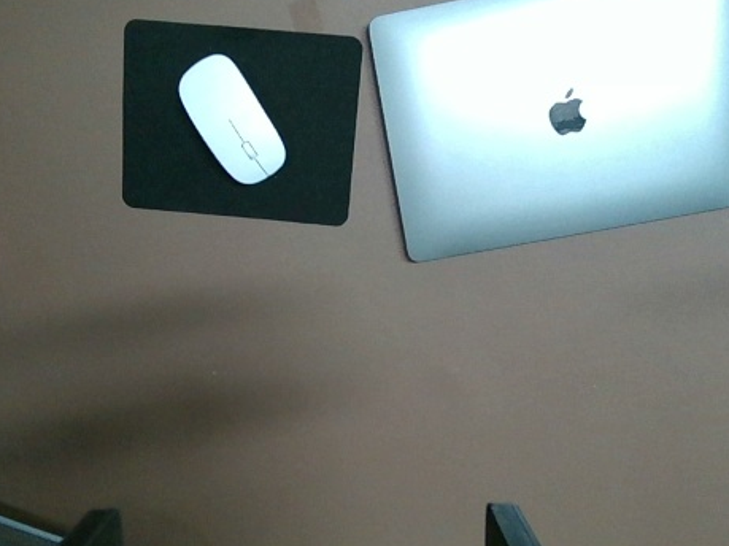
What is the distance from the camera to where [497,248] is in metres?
0.554

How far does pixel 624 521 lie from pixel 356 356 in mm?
316

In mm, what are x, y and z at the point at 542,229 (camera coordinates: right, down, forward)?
(157, -38, 549)

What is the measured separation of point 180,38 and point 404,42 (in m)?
0.191

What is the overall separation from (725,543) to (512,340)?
0.305 meters

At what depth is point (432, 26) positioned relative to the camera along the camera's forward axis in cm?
51.7

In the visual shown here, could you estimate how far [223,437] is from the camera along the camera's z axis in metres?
0.597

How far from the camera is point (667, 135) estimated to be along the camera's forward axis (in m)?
0.533

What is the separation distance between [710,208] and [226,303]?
0.441 meters

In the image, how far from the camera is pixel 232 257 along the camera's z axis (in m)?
0.563

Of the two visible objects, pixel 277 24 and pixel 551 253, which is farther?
pixel 551 253

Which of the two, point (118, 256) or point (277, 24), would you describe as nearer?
point (277, 24)

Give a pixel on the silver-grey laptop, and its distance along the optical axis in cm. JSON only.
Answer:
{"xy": [572, 99], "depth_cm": 52.7}

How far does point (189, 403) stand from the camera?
0.591 meters

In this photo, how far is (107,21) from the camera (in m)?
0.525

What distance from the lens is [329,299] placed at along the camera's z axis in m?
0.570

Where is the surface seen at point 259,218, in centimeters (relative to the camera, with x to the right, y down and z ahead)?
(-9.5, -4.9, 55.6)
